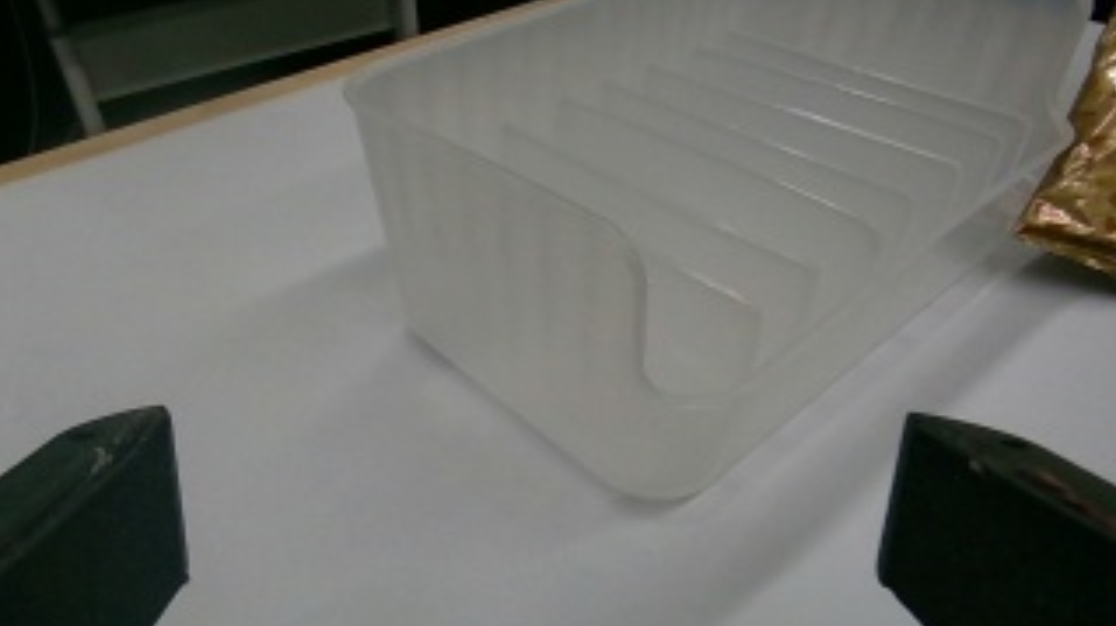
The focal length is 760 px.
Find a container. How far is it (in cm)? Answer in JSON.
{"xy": [624, 288], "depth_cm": 16.9}
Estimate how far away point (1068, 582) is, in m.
0.07
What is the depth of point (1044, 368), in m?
0.26
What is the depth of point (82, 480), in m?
0.07
